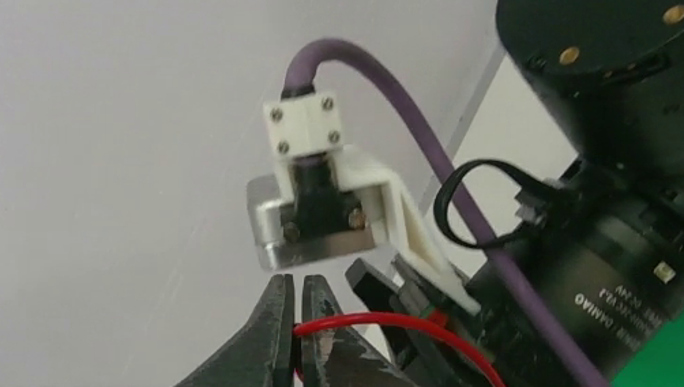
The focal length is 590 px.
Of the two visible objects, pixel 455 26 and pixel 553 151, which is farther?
pixel 455 26

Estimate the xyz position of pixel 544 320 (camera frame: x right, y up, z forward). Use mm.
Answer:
(61, -38, 179)

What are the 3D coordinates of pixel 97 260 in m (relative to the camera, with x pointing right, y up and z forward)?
(-0.220, -0.060, 0.514)

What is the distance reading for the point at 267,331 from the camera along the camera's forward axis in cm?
10.2

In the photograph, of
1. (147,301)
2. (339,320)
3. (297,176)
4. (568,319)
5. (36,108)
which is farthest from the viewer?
(147,301)

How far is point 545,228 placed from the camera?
0.656 feet

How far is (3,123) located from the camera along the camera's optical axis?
44.6cm

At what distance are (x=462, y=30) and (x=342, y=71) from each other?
17.5 centimetres

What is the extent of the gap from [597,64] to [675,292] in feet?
0.28

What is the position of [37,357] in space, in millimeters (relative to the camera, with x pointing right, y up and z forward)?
(-270, -145, 500)

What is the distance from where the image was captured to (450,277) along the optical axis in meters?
0.19

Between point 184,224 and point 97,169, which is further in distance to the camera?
point 184,224

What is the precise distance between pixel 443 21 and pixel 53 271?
0.49m

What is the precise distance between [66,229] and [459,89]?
0.47 metres

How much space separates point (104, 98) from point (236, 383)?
0.46 m

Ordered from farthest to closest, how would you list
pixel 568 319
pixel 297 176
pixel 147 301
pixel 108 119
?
pixel 147 301 → pixel 108 119 → pixel 568 319 → pixel 297 176

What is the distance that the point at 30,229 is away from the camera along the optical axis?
1.559 feet

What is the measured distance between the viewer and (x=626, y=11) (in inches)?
5.67

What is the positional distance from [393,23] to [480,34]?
0.445 feet

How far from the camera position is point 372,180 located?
169 mm

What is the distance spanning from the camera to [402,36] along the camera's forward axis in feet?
2.15

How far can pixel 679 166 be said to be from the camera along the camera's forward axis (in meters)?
0.17

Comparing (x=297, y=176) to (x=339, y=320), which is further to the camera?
(x=297, y=176)
